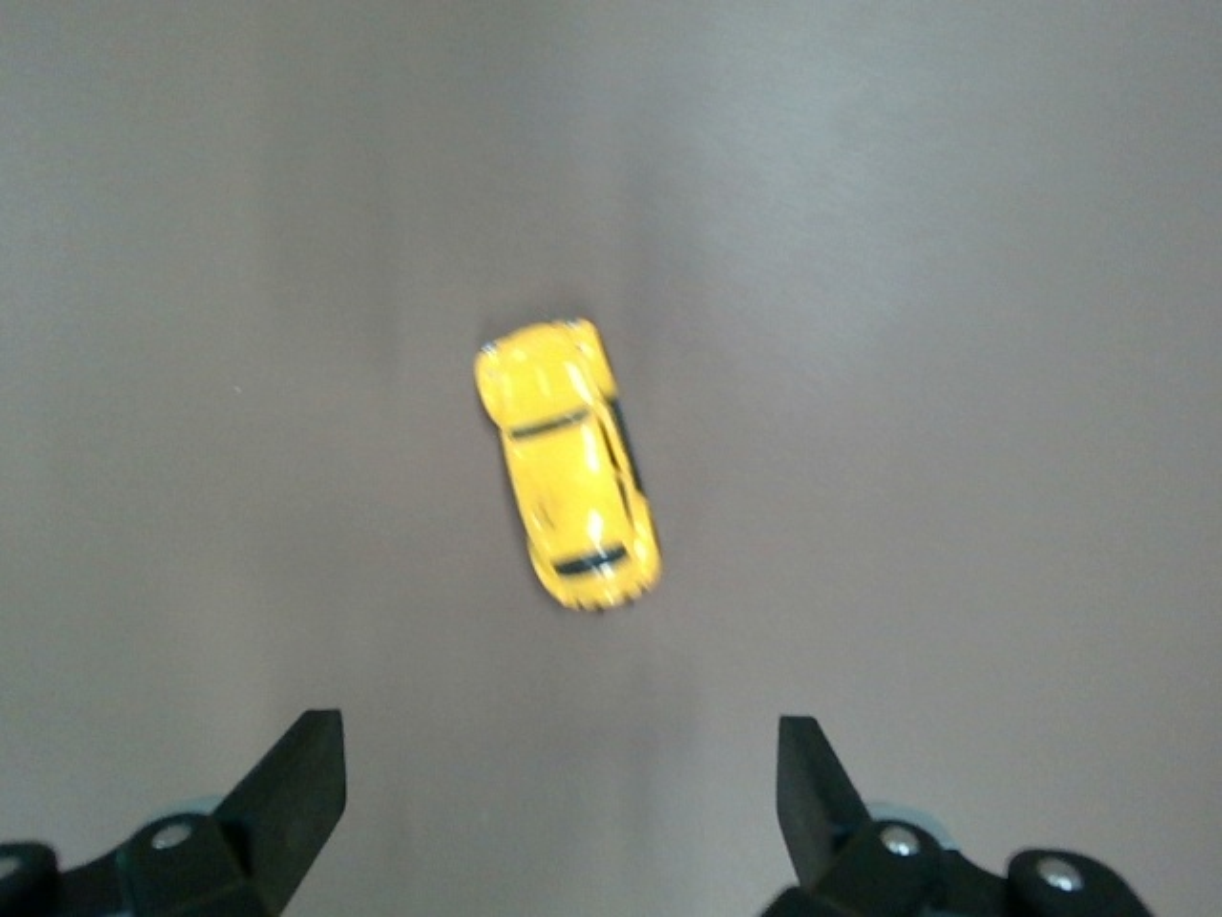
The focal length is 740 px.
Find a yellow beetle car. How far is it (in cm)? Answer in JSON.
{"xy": [545, 381], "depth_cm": 25.0}
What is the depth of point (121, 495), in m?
0.29
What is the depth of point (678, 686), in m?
0.28
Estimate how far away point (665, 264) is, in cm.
27.5
